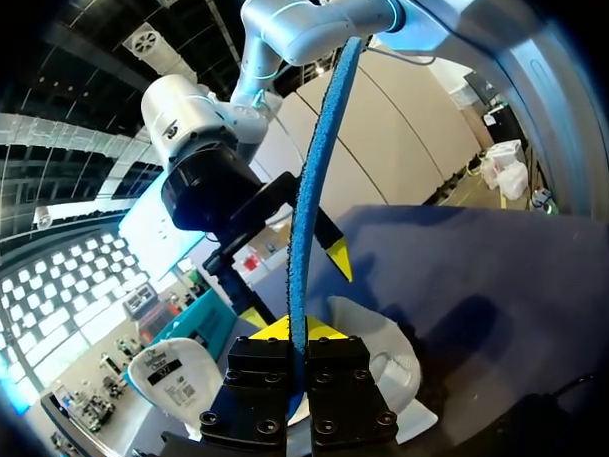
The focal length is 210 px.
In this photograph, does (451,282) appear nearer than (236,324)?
Yes

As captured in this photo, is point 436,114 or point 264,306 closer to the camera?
point 264,306

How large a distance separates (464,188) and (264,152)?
2.207 metres

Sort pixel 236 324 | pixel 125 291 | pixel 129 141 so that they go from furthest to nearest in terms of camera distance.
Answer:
1. pixel 125 291
2. pixel 129 141
3. pixel 236 324

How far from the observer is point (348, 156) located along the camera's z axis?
2.061 metres

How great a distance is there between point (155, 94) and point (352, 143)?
6.828 feet

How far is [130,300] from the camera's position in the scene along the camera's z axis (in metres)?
2.167

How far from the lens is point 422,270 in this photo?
0.265m

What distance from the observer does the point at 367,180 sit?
2.112 meters

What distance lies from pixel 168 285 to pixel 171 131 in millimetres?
4690

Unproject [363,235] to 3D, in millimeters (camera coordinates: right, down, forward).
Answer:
(162, 19, 565)

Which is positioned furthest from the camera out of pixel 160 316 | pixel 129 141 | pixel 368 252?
pixel 129 141

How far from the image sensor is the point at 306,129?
6.545 ft

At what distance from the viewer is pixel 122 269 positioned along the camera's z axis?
4005 millimetres

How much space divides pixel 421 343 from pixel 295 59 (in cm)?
43.6

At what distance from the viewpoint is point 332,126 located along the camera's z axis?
0.069 meters

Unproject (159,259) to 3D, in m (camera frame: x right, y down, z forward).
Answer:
(-1.163, 0.240, 1.398)

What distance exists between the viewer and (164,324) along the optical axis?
2.346 metres

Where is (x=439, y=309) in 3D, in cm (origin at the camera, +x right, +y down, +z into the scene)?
(14.9, 8.7, 18.5)

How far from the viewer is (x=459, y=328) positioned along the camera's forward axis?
5.69 inches

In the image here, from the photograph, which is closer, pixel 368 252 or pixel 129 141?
pixel 368 252

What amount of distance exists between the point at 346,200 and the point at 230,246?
2.066m

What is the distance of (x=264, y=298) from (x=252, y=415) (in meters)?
0.668
